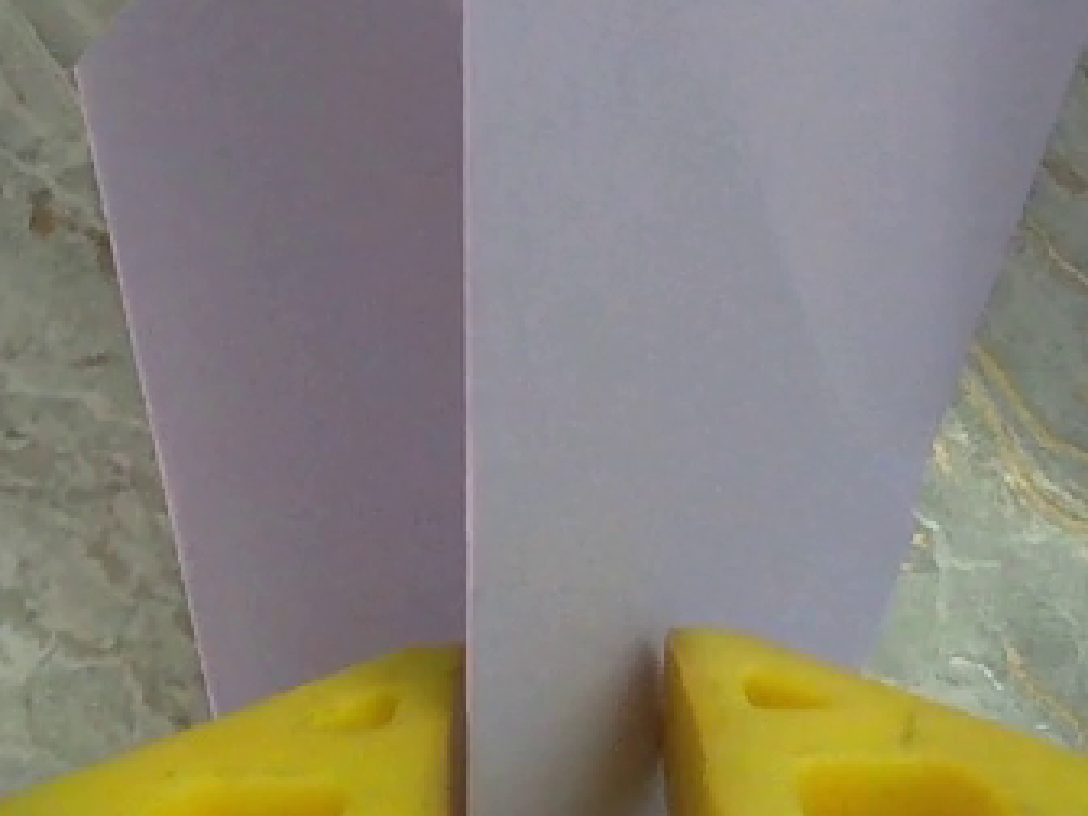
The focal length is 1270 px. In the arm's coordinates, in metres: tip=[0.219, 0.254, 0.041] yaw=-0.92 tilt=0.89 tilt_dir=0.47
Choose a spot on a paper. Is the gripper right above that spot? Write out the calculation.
Paper: at (552, 318)
Spot straight below the gripper: (575, 700)
Error right in the image ≈ -0.005 m
Error up in the image ≈ 0.025 m
Image right, in the arm's axes = (cos(yaw), sin(yaw)) = (cos(-0.92), sin(-0.92)) = (0.606, -0.796)
Image up, in the arm's axes = (-sin(yaw), cos(yaw)) = (0.796, 0.606)
Move = error right × image right + error up × image up = -0.005 × (0.606, -0.796) + 0.025 × (0.796, 0.606) = (0.017, 0.019) m
New position = tip + move = (0.219, 0.254) + (0.017, 0.019) = (0.236, 0.273) m
Length of the move = √(0.017² + 0.019²) = 0.025 m
Lined up (within 0.02 m)? 0.025 ≥ 0.02, so no
